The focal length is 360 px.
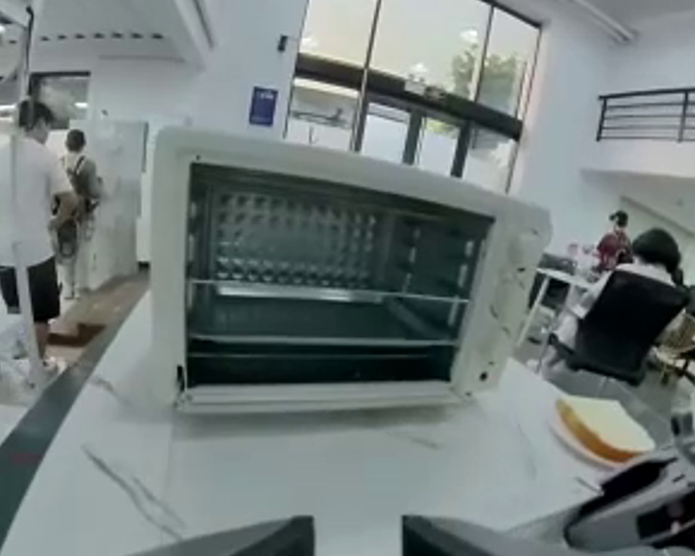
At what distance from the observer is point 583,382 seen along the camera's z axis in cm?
241.8

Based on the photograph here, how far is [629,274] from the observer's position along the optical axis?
4.650 feet

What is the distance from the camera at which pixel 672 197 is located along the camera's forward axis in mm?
4553

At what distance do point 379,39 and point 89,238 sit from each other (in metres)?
4.086

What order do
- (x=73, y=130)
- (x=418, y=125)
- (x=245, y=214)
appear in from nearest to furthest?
1. (x=245, y=214)
2. (x=73, y=130)
3. (x=418, y=125)

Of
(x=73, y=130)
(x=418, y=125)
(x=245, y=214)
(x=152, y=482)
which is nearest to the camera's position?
(x=152, y=482)

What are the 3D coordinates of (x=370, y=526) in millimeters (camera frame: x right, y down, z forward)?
(16, 181, 225)

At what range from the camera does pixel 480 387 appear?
431 millimetres

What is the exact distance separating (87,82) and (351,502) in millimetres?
5154

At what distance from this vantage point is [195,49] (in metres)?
3.290

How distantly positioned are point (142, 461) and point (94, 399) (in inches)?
4.75

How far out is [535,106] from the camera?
15.680 ft

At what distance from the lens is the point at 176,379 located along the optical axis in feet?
1.030

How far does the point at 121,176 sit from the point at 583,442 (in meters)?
4.341

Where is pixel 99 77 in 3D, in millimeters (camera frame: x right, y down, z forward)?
(-2777, -2367, 3515)

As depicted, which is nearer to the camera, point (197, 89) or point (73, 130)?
point (73, 130)

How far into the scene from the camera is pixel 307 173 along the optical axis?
12.13 inches

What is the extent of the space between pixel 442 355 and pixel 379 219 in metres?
0.257

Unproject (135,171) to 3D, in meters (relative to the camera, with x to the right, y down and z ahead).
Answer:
(-2.239, -1.193, 3.573)

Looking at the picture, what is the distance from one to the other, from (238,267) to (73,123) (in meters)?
4.112

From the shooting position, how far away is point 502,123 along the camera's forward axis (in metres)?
4.954

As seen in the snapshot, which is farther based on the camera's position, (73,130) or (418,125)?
(418,125)
